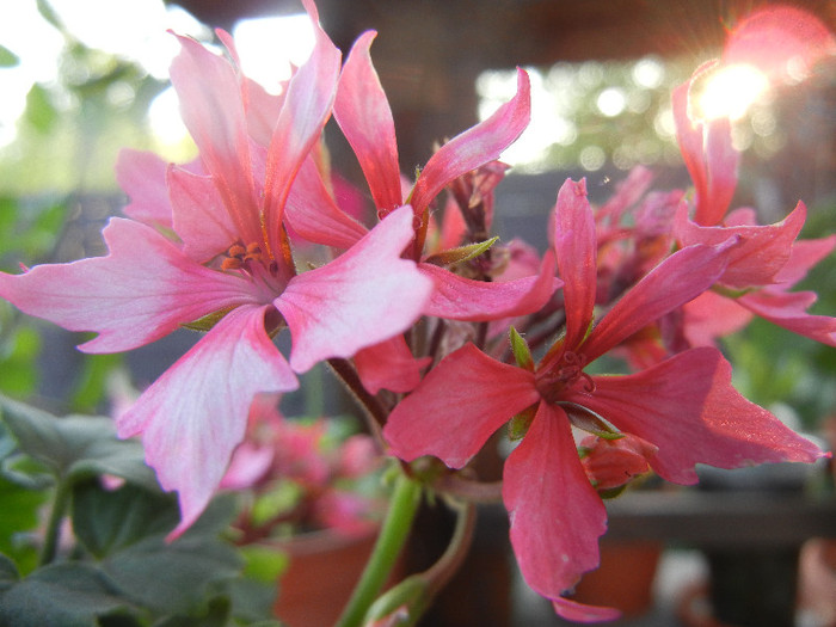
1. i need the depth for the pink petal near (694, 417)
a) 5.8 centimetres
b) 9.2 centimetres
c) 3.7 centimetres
b
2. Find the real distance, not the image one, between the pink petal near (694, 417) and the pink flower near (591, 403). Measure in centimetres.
1.0 centimetres
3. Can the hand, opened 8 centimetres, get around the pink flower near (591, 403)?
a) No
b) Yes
b
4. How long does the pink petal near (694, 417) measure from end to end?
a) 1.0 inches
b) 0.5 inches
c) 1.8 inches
a
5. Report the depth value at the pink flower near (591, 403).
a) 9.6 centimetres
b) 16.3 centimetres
a
